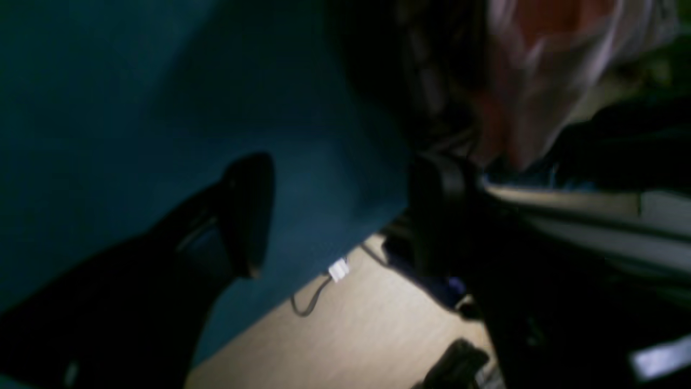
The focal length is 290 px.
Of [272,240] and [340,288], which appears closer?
[272,240]

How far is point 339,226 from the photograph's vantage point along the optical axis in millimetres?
150

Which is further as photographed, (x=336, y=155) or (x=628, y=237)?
(x=628, y=237)

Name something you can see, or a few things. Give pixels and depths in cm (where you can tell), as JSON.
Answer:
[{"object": "small white connector", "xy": [338, 269]}, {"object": "teal cloth", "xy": [135, 108], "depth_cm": 10.1}]

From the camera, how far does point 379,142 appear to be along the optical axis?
15.1cm

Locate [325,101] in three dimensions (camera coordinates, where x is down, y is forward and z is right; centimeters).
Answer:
(-4.4, 13.3, -1.2)

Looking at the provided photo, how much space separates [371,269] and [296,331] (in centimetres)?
34.3

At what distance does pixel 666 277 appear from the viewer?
158 mm

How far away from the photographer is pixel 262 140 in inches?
4.86

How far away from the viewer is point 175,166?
0.361ft

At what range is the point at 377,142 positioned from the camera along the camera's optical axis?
0.151 meters

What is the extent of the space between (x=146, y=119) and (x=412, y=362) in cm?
146.1

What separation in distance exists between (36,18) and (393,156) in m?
0.141

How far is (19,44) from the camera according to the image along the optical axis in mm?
85

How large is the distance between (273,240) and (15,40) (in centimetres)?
10.5

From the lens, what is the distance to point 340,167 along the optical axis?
144mm

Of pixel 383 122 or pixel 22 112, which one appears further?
pixel 383 122

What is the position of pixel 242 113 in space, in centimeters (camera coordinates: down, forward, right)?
(-3.4, 11.8, -4.4)
